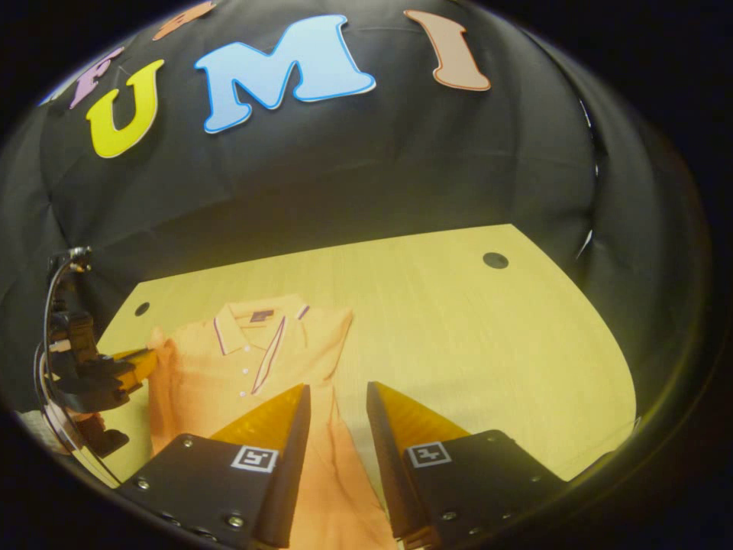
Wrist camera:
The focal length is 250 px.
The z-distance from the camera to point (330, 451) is 19.5 centimeters.
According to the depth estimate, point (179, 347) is 32.4 centimeters from the camera.
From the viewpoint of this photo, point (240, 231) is 51.8 centimeters away.
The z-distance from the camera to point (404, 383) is 27.1 centimeters.
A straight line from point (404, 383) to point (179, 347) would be 38.3 centimeters long.
